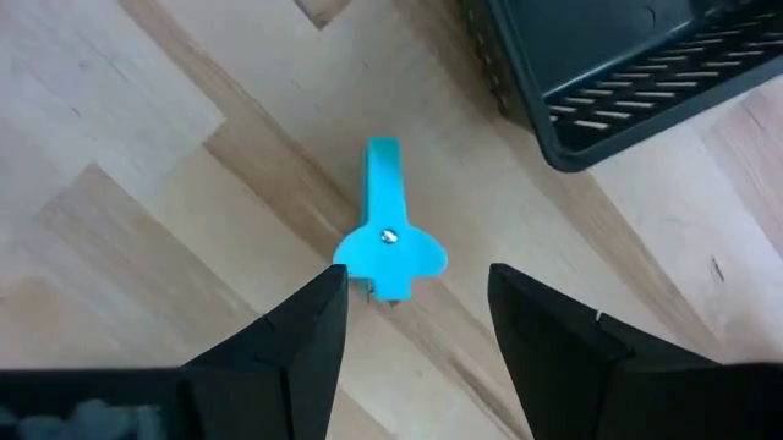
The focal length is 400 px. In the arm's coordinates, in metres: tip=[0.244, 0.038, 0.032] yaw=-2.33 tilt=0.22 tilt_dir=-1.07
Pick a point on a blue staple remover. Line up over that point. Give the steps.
Blue staple remover: at (385, 238)
Spot straight below the gripper: (417, 266)
Error right in the picture ≈ -0.011 m
Error up in the picture ≈ 0.010 m
Picture right, in the arm's axes = (cos(yaw), sin(yaw)) = (cos(-2.33), sin(-2.33)) = (-0.688, -0.725)
Picture up, in the arm's axes = (-sin(yaw), cos(yaw)) = (0.725, -0.688)
Move = error right × picture right + error up × picture up = -0.011 × (-0.688, -0.725) + 0.010 × (0.725, -0.688) = (0.015, 0.001) m
Goal = tip + move = (0.244, 0.038) + (0.015, 0.001) = (0.259, 0.039) m
Length of the move = √(0.015² + 0.001²) = 0.015 m
Lined up before the move (within 0.02 m)? 0.015 < 0.02, so yes
